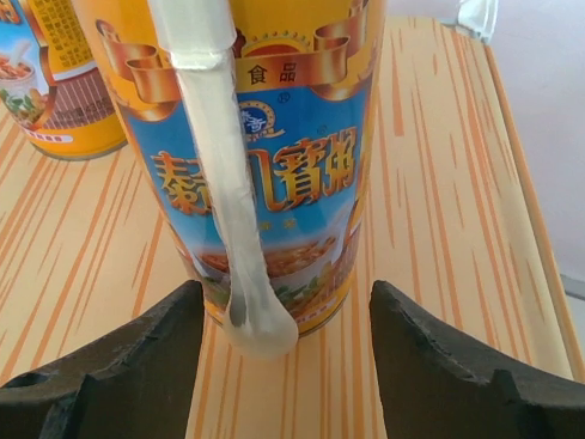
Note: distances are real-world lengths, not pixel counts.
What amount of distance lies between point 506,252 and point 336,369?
0.09 metres

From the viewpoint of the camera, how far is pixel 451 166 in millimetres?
219

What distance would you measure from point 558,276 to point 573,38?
26.8 cm

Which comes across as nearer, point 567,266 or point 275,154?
point 275,154

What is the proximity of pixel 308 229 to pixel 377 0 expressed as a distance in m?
0.06

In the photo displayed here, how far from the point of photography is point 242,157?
8.7 cm

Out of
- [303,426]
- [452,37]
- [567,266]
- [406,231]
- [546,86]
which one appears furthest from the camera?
[567,266]

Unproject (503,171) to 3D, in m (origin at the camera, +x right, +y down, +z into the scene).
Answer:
(0.096, -0.022, 0.214)

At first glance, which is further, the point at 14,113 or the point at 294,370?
the point at 14,113

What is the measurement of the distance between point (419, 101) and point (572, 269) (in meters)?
0.41

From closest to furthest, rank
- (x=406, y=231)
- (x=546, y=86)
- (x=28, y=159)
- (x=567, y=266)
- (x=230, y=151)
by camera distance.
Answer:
(x=230, y=151)
(x=406, y=231)
(x=28, y=159)
(x=546, y=86)
(x=567, y=266)

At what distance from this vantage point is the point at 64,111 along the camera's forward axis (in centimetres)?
20.8

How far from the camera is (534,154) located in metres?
0.45

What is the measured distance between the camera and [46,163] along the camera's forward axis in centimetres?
23.1

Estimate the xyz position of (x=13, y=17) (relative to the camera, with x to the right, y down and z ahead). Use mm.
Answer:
(-102, -74, 172)

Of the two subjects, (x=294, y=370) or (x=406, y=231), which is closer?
(x=294, y=370)

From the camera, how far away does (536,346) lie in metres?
0.16

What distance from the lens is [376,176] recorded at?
0.715 feet

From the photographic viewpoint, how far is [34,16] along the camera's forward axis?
0.17 metres

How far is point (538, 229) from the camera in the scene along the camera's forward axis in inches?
7.63

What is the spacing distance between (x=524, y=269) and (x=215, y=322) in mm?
122

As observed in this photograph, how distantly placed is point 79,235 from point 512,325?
0.589 feet

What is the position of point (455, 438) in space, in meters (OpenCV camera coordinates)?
(0.026, 0.035, 0.074)
